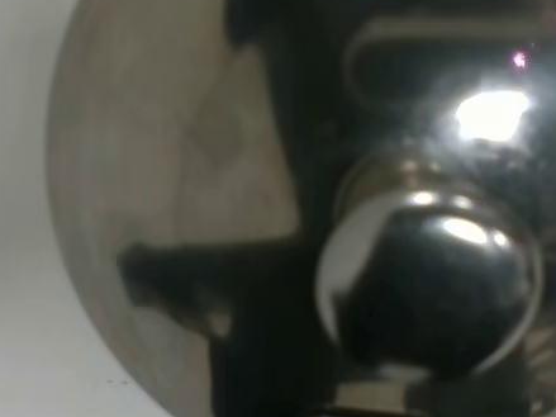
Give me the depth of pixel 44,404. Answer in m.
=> approximately 0.309 meters
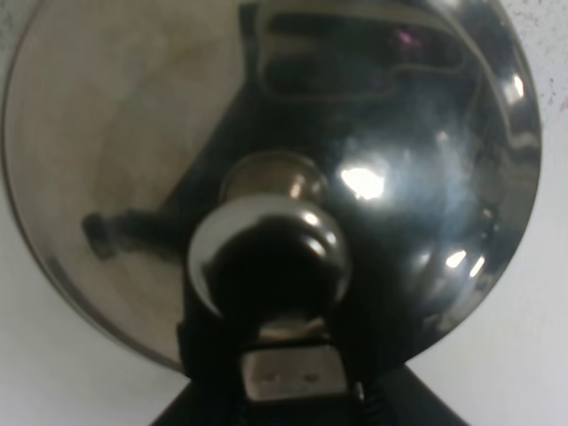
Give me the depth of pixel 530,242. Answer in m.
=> approximately 0.171 meters
